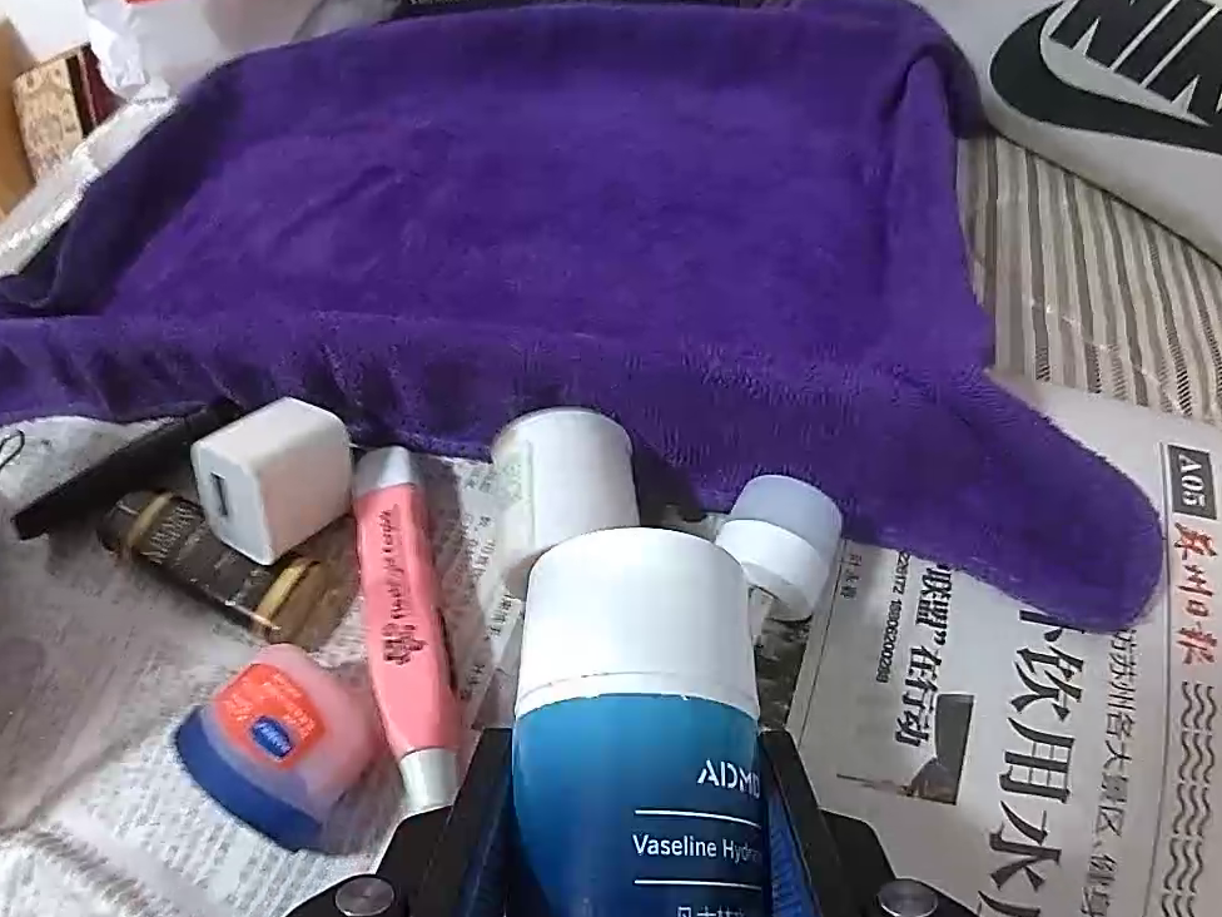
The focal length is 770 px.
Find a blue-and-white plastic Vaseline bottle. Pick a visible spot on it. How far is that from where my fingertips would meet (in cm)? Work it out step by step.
Where the fingertips would meet: pixel (644, 767), depth ≈ 12.9 cm
Blue-and-white plastic Vaseline bottle: pixel (637, 853), depth ≈ 8.4 cm
Forward = object depth - fingertip depth = 8.4 - 12.9 = -4.5 cm
Right of the fingertips ≈ -0.1 cm
Down from the fingertips ≈ -0.2 cm
Total distance = √(forward² + right² + down²) = √((-4.5)² + (-0.1)² + (-0.2)²) = 4.5 cm
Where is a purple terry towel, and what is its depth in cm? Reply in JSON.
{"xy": [694, 226], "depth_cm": 22.0}
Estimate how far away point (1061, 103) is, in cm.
20.9
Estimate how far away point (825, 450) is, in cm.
14.7
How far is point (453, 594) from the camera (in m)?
0.17
